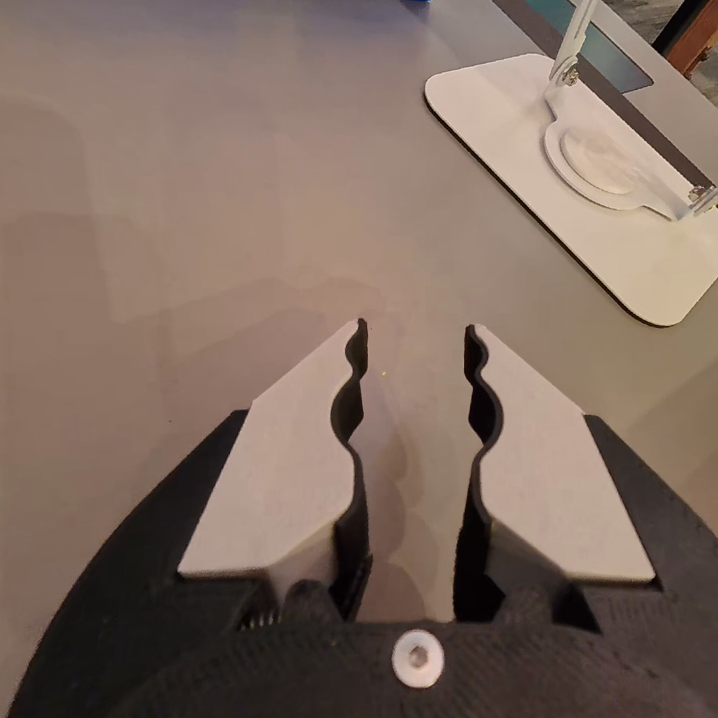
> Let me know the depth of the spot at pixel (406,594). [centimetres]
14.3 cm
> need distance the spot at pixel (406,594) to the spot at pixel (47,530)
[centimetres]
11.0 cm
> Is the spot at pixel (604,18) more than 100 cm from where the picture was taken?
no
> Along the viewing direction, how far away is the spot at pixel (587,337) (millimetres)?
214 mm
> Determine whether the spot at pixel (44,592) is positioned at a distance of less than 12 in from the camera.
yes
